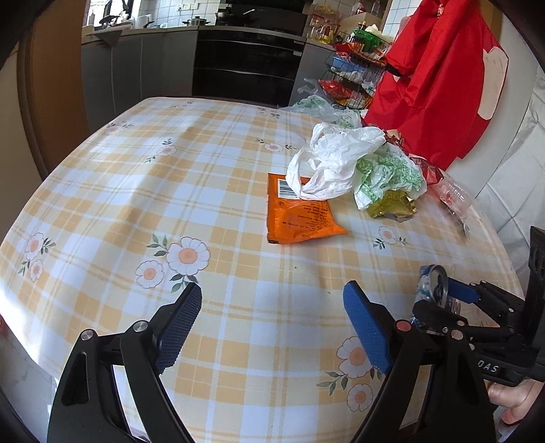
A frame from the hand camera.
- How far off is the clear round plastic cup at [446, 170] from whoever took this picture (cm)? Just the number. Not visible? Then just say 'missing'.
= missing
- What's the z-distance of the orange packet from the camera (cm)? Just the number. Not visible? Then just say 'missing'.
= 21.9
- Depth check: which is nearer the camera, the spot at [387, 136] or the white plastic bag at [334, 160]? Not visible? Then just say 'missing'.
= white plastic bag at [334, 160]
